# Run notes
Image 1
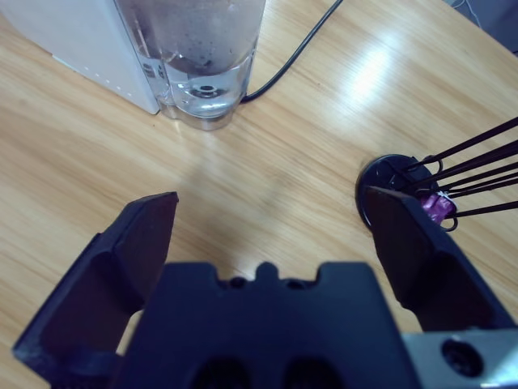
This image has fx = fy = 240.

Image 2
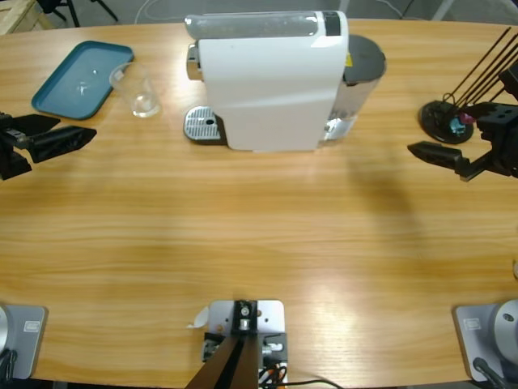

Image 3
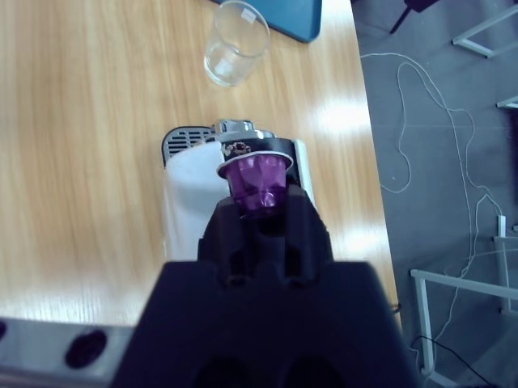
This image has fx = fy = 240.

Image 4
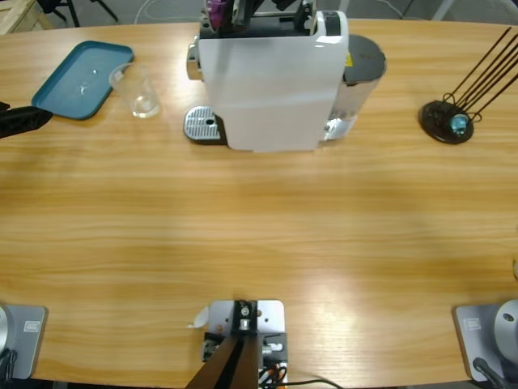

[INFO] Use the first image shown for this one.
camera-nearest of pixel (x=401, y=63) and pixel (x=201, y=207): pixel (x=201, y=207)
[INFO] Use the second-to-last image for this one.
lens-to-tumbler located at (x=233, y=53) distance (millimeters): 289
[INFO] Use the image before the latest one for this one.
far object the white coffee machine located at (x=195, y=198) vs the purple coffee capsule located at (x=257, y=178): white coffee machine
